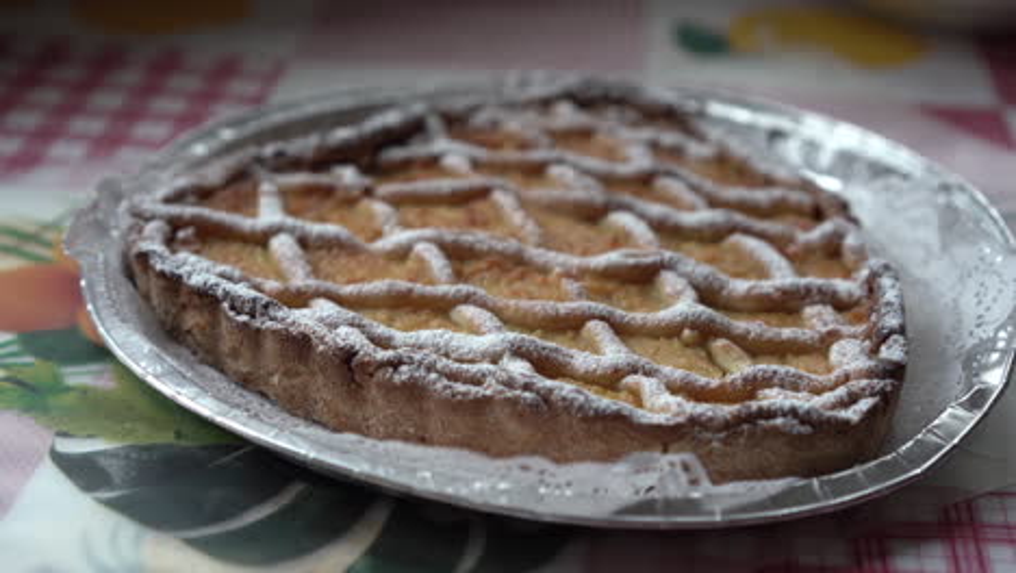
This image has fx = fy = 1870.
The tart at (537,283) has a depth from the camera of 60.8 centimetres.
Between the surface at (96,133) and the surface at (858,489), the one more in the foreground is the surface at (858,489).
The tart at (537,283) lies at a distance from the surface at (461,426) of about 8.1 centimetres.
In camera coordinates, the surface at (461,426) has a depth of 54.3 centimetres.
The surface at (858,489) and the surface at (541,213) sit about 17.6 centimetres from each other.
Along the camera's viewing axis, the surface at (541,213) is 65.5 centimetres out.
